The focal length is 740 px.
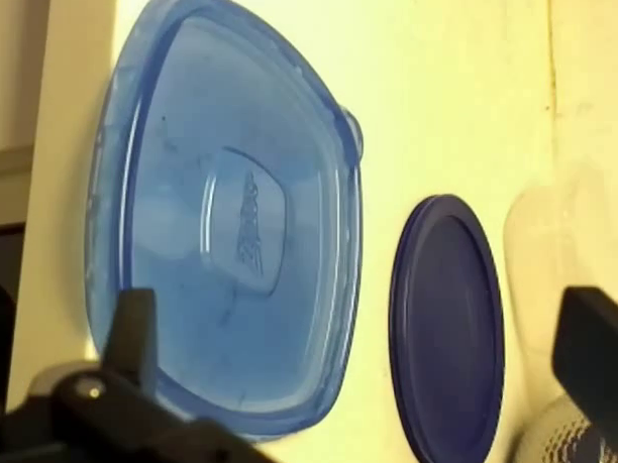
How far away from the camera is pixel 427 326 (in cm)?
45.8

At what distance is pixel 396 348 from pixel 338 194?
108 millimetres

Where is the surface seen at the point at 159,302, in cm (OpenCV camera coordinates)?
(-5.3, 2.5, 25.7)

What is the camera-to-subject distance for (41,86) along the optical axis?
27.3cm

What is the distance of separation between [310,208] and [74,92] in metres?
0.128

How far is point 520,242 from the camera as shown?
0.639m

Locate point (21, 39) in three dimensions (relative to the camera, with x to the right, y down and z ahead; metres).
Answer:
(-0.127, -0.085, 0.317)

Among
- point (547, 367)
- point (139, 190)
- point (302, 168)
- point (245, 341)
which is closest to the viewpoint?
point (139, 190)

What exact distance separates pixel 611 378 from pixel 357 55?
0.306 m

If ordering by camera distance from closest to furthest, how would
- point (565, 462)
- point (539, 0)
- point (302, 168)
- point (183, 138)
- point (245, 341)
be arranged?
point (183, 138) → point (245, 341) → point (302, 168) → point (565, 462) → point (539, 0)

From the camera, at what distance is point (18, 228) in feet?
1.114

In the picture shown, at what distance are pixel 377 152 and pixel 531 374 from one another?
30.8cm

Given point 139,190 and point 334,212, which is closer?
point 139,190

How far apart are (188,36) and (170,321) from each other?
0.107 meters

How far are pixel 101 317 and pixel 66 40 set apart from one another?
0.109 meters

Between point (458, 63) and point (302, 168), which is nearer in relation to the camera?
point (302, 168)

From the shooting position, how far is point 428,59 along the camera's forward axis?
20.30 inches

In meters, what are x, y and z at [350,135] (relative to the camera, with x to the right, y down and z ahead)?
(0.020, -0.048, 0.378)

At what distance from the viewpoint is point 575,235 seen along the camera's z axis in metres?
0.645

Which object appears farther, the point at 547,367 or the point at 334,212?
the point at 547,367

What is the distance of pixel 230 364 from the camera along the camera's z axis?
0.955 ft

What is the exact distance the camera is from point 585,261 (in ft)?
2.176

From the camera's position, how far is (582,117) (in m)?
0.789
